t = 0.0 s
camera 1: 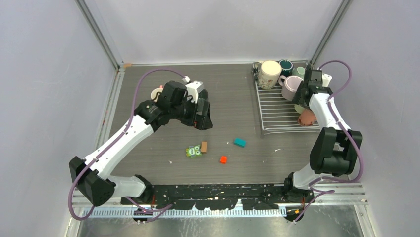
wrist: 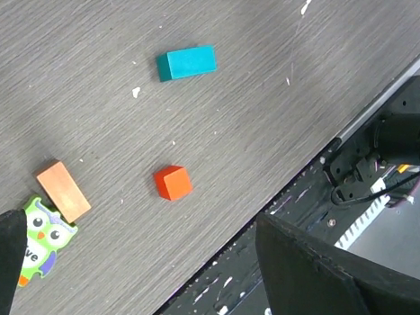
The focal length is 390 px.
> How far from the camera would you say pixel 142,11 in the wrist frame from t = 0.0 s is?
14.4 inches
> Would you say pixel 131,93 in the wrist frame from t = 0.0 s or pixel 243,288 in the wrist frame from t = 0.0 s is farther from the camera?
Pixel 243,288 in the wrist frame from t = 0.0 s
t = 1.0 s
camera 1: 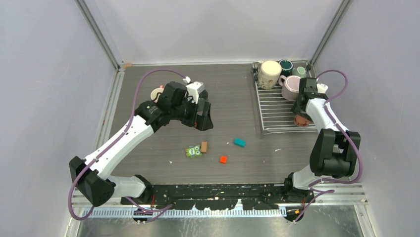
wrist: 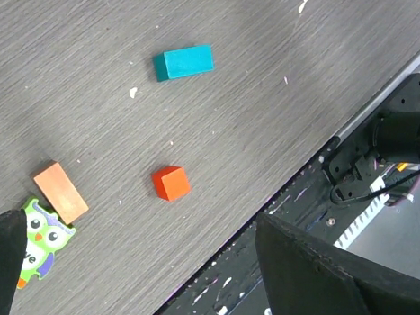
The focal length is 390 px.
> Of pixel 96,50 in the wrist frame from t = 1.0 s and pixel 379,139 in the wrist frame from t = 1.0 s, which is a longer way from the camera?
Pixel 379,139 in the wrist frame from t = 1.0 s
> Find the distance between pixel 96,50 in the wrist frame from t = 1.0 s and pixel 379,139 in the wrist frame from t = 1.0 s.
14.1 inches
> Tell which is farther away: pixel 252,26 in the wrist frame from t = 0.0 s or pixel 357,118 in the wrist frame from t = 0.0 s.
Pixel 357,118 in the wrist frame from t = 0.0 s
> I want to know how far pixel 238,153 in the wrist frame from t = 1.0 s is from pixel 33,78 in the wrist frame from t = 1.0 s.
8.9 inches
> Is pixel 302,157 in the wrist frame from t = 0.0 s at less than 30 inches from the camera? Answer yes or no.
Yes
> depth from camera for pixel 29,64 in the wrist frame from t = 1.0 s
12.3 inches
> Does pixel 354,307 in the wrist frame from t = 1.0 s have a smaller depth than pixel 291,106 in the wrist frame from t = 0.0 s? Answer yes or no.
Yes
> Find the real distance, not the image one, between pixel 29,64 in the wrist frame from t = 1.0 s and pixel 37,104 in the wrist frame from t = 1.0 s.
1.3 inches
